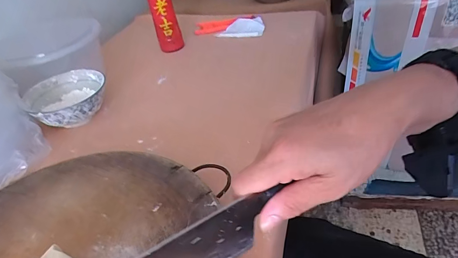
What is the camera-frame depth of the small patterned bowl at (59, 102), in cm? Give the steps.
Edge pixels: (23, 105), (105, 80)
Physical size across the line of sight ~ 16.2 cm
Apparent size = sqrt((105 - 23)**2 + (105 - 80)**2) = 86 px
Focal length ~ 320 px
Distance from the camera = focal length * physical size / apparent size = 320 * 16.2 / 86 = 60.3 cm
